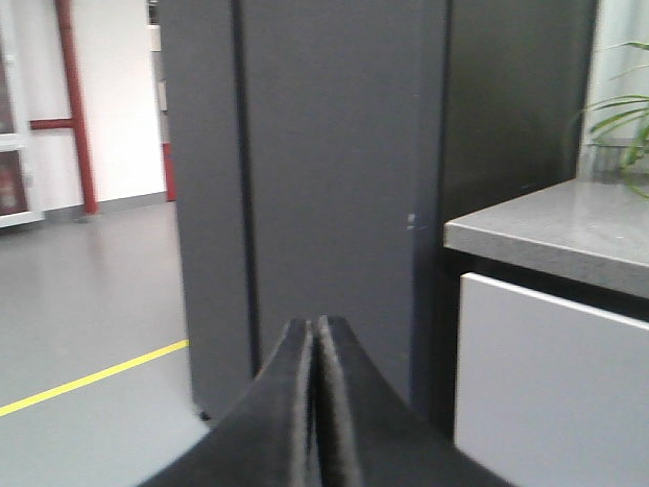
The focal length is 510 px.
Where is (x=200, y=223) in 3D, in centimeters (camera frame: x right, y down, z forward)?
(-33.6, -5.4, 139.2)

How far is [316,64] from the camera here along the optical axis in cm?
92.7

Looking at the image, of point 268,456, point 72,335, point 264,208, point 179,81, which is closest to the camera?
point 268,456

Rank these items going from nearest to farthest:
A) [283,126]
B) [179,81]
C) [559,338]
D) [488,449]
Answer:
[559,338]
[488,449]
[283,126]
[179,81]

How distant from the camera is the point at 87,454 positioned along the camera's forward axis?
61.39 inches

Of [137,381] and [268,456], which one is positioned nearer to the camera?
[268,456]

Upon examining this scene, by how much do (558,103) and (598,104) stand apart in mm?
77

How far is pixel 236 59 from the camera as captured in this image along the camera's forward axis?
1106mm

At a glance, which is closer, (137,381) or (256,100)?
(256,100)

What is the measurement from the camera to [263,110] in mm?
1077

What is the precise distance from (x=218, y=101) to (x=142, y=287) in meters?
1.890

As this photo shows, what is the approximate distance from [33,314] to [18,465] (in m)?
1.200

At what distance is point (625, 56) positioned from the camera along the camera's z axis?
3.557ft

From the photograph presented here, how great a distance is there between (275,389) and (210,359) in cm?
150.3

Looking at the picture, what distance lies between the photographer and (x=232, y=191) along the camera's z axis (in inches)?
48.61

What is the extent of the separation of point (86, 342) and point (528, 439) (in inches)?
78.45

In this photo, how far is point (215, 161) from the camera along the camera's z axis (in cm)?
126.5

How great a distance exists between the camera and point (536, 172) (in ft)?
3.528

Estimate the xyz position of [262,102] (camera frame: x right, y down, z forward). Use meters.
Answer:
(-0.131, -0.297, 1.075)

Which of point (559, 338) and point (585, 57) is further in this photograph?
point (585, 57)

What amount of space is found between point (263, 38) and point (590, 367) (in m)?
0.812

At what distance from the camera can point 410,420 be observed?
0.078 meters

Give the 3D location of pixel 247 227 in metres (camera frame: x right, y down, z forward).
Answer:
(-0.184, -0.037, 1.225)
